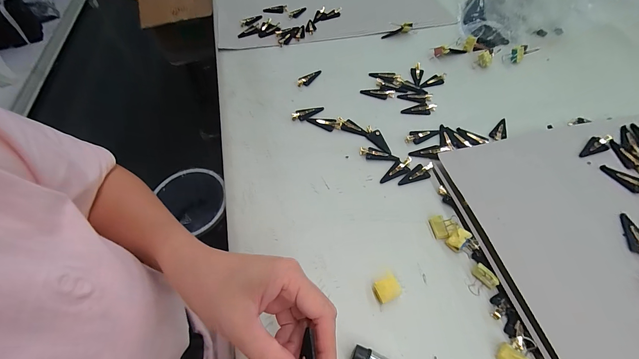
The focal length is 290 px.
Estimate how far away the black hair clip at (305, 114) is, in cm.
50.0
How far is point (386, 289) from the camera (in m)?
0.323
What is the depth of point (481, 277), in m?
0.329
